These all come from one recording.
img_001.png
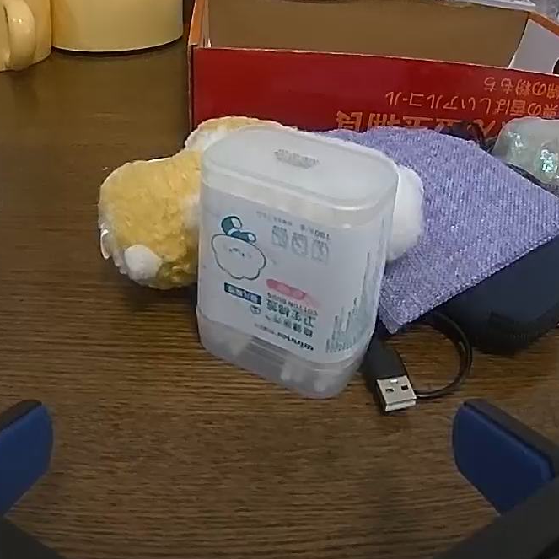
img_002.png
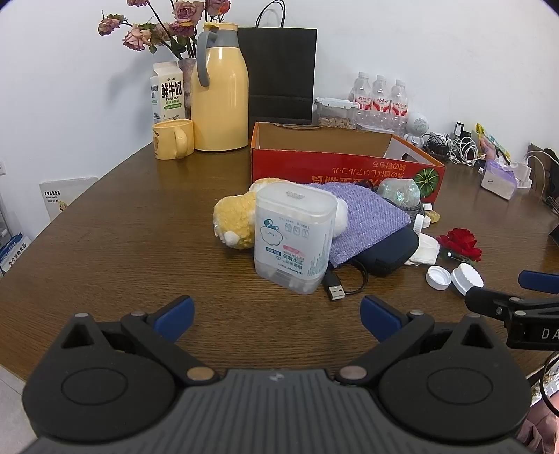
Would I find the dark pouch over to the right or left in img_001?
Right.
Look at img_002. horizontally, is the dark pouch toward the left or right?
Right.
